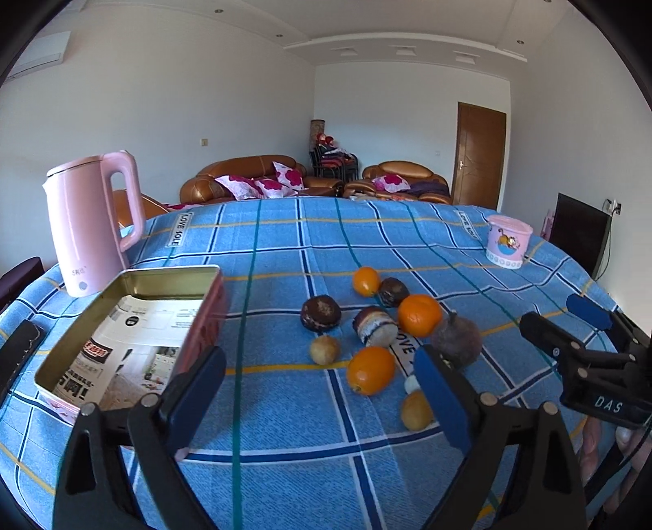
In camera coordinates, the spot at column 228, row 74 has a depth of 2.14 meters.
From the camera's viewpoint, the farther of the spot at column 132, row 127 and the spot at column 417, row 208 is the spot at column 132, row 127.
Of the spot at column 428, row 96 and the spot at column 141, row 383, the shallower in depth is the spot at column 141, row 383.
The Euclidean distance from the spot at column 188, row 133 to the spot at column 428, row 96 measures 3.68 meters.
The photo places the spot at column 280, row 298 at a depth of 0.29 meters.
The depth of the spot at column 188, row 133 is 2.06 meters.
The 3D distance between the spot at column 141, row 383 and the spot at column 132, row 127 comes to 2.49 meters.
